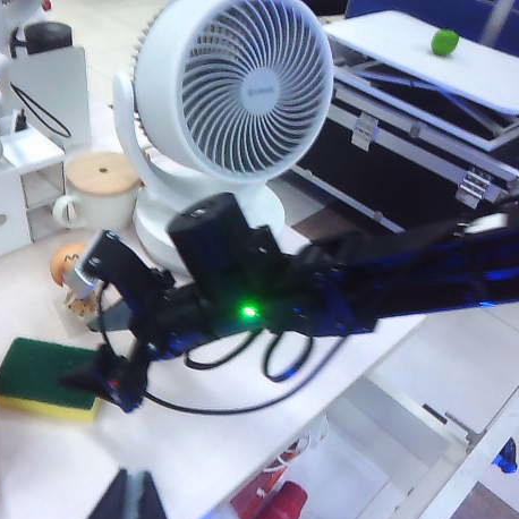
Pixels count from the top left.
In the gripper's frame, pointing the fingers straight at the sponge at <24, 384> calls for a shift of 15 cm left and 26 cm down.
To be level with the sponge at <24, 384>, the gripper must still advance 32 cm.
